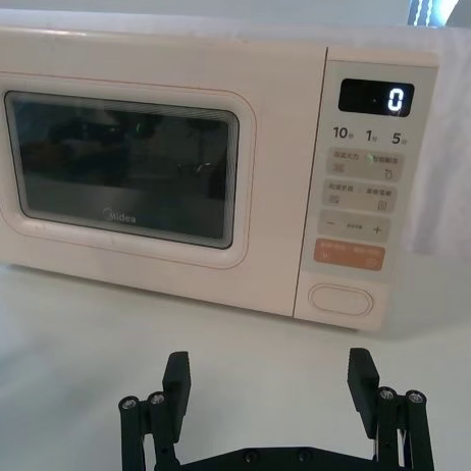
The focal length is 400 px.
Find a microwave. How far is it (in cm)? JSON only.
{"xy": [233, 172], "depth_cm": 35.0}
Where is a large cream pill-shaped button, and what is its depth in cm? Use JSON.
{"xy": [326, 297], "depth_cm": 37.0}
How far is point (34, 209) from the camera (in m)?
0.413
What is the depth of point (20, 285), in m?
0.424
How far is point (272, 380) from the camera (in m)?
0.324
